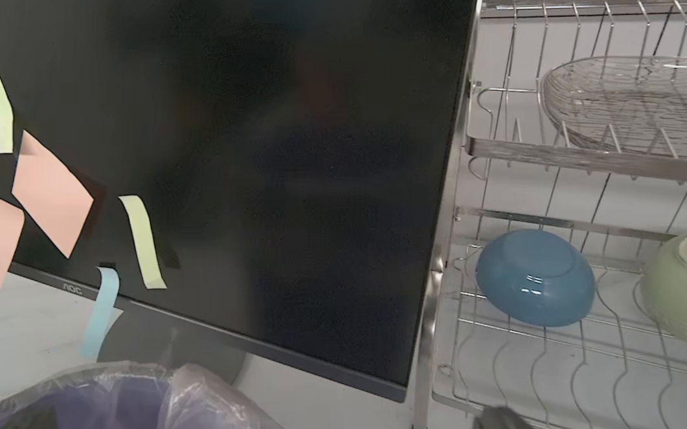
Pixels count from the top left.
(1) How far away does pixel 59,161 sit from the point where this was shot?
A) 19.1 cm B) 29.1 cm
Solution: B
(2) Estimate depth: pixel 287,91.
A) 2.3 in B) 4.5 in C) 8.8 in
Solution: C
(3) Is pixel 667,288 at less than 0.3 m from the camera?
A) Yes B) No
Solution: B
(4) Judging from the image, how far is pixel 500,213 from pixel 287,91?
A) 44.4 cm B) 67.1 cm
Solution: A
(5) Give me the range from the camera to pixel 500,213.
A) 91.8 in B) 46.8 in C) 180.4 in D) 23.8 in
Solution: D
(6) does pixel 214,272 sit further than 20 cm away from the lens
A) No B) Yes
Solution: B
